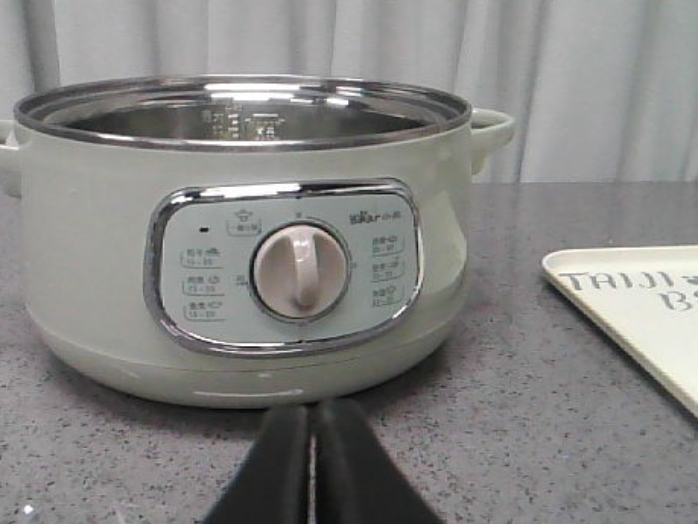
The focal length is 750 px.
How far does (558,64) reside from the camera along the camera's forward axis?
0.772 meters

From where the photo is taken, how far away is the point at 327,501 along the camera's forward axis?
0.093 meters

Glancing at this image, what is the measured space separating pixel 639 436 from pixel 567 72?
50.8cm

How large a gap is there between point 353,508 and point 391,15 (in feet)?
2.374

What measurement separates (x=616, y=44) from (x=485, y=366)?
48.5 centimetres

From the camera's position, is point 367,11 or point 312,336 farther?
point 367,11

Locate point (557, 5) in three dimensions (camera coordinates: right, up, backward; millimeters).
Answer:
(203, 252, -756)

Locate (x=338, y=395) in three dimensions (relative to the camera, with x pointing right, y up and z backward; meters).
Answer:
(-0.005, -0.063, -0.354)

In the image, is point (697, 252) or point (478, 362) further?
point (697, 252)

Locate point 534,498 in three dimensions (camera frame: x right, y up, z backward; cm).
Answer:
(7.4, -9.5, -30.7)

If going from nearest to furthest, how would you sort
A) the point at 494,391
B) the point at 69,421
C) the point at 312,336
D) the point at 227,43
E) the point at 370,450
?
1. the point at 370,450
2. the point at 312,336
3. the point at 69,421
4. the point at 494,391
5. the point at 227,43

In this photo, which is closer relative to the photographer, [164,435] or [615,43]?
[164,435]

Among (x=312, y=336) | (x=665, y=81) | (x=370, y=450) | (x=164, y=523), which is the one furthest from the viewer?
(x=665, y=81)

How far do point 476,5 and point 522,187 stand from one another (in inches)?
7.40

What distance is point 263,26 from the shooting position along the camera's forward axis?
0.735 meters

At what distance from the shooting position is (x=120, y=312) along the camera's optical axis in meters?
0.318

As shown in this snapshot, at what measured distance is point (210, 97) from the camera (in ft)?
1.636

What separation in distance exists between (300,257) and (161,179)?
64 mm

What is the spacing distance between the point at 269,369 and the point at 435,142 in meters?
0.124

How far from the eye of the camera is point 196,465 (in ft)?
1.042

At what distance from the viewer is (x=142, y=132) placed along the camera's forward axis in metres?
0.470

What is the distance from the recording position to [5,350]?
41.0 centimetres

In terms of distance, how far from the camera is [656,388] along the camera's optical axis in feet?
1.301
